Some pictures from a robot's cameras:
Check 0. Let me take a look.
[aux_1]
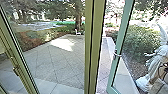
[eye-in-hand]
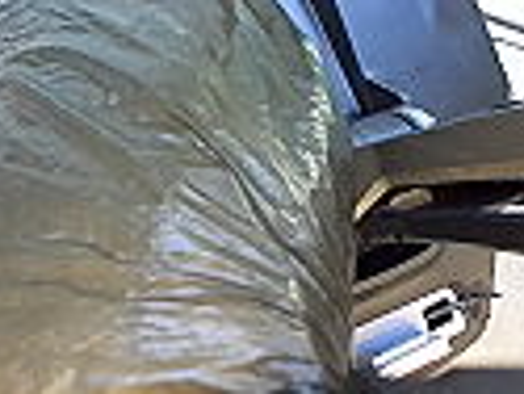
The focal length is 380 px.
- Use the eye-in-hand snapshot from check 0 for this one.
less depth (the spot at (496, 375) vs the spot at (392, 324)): spot at (496, 375)
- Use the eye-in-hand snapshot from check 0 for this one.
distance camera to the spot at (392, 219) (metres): 0.28
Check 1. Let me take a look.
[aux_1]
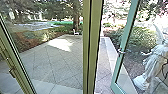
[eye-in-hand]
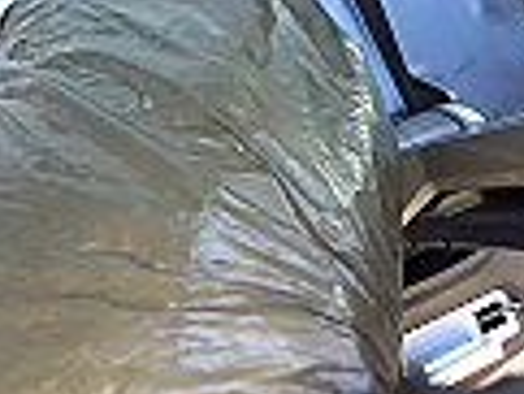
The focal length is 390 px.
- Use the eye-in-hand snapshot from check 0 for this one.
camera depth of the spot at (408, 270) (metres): 0.46
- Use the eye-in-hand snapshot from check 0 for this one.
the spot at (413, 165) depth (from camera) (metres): 0.24
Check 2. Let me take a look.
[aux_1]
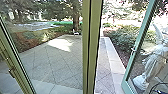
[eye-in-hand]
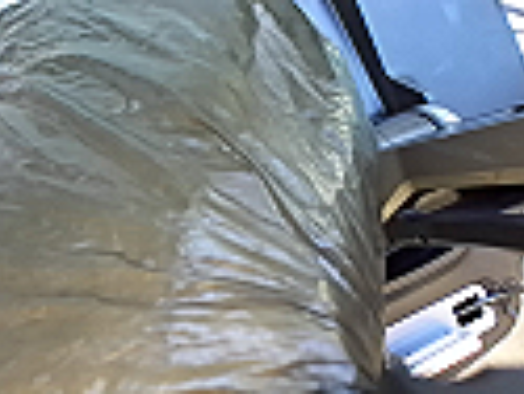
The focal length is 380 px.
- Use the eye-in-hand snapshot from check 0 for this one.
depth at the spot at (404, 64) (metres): 0.53
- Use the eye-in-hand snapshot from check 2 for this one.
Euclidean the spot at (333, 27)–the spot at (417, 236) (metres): 0.37
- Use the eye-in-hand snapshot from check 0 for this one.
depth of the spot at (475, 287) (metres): 0.51
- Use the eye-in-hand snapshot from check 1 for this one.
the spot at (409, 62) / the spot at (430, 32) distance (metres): 0.06
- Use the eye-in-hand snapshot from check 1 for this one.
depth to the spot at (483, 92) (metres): 0.50
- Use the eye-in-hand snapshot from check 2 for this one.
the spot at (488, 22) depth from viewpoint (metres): 0.55
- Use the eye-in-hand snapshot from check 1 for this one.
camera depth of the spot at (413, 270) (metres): 0.45
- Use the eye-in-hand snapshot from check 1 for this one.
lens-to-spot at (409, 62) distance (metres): 0.49
